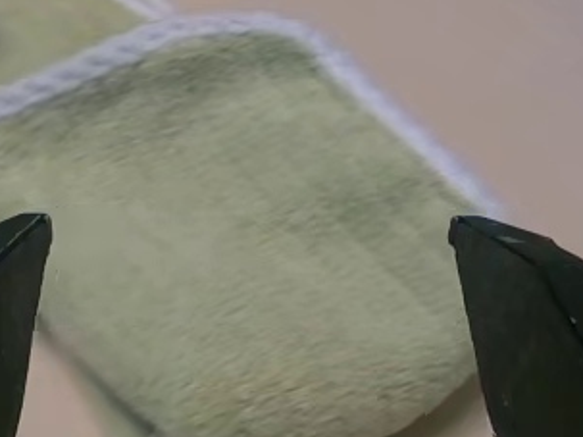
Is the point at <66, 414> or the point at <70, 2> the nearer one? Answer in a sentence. That would be the point at <66, 414>.
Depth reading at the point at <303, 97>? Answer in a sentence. I'd estimate 235mm.
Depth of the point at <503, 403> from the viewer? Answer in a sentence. The depth is 111mm.
